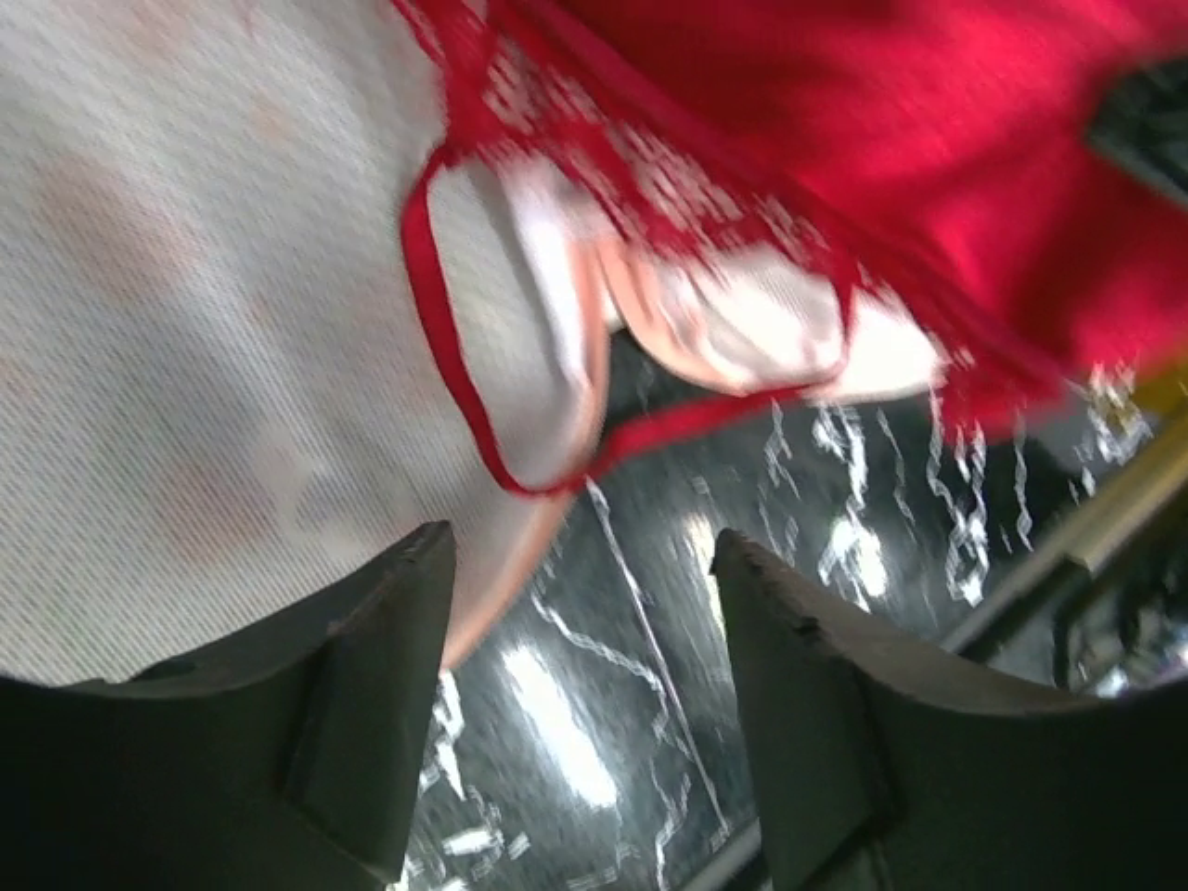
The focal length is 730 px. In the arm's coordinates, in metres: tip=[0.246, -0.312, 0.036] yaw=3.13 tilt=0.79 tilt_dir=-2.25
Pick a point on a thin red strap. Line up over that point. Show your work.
Thin red strap: pixel (691, 418)
Where the gripper would land: (532, 509)
Offset right in the picture ≈ 0.046 m
Offset up in the picture ≈ 0.017 m
Picture right, in the arm's axes = (cos(yaw), sin(yaw)) = (cos(3.13), sin(3.13)) = (-1.000, 0.012)
Picture up, in the arm's axes = (-sin(yaw), cos(yaw)) = (-0.012, -1.000)
Move = offset right * picture right + offset up * picture up = 0.046 * (-1.000, 0.012) + 0.017 * (-0.012, -1.000) = (-0.046, -0.016) m
Goal = tip + move = (0.246, -0.312) + (-0.046, -0.016) = (0.200, -0.328) m
Distance to move = sqrt((-0.046)^2 + (-0.016)^2) = 0.049 m
Lined up already (within 0.02 m)? 0.049 >= 0.02, so no
